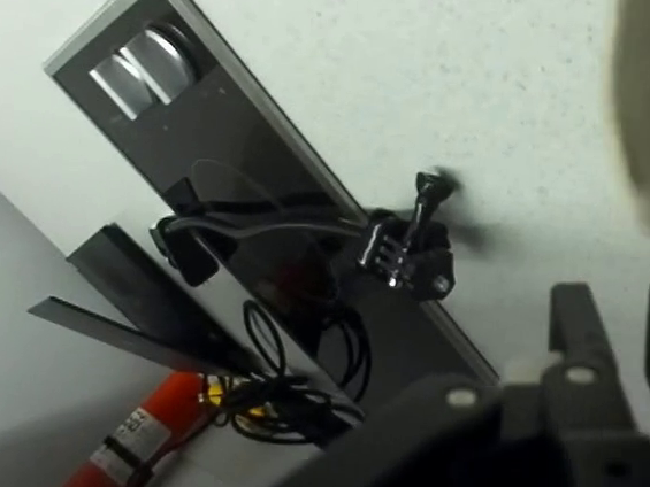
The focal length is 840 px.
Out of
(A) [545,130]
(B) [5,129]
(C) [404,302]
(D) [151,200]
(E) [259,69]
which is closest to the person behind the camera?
(A) [545,130]

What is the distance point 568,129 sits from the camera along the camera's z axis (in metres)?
0.32

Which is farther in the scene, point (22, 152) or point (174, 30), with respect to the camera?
point (22, 152)

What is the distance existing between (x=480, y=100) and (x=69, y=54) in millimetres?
401

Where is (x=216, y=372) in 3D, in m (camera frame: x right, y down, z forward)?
(-0.127, 0.157, 1.059)

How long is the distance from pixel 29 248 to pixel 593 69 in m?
1.22

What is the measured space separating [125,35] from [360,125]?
0.623 ft

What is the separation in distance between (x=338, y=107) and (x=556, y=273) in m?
0.14

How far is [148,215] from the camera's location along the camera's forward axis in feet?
2.82

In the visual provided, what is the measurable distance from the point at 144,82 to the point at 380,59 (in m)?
0.25

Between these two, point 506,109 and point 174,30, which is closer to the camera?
point 506,109

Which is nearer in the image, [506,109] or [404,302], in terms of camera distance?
[506,109]

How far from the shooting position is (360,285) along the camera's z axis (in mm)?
600

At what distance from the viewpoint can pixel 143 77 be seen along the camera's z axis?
1.870 ft

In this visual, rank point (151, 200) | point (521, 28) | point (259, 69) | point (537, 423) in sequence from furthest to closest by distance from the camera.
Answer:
point (151, 200)
point (259, 69)
point (521, 28)
point (537, 423)

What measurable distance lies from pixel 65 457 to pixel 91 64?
1.01 m

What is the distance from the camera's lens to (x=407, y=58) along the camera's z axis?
1.188 ft

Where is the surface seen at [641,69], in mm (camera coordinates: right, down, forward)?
(104, -58, 266)

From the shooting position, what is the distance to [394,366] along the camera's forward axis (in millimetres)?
685

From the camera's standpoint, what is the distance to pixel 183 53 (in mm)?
509

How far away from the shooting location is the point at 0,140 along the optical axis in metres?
1.08

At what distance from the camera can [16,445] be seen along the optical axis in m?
1.44

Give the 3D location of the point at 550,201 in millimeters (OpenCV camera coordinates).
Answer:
(99, -19, 362)
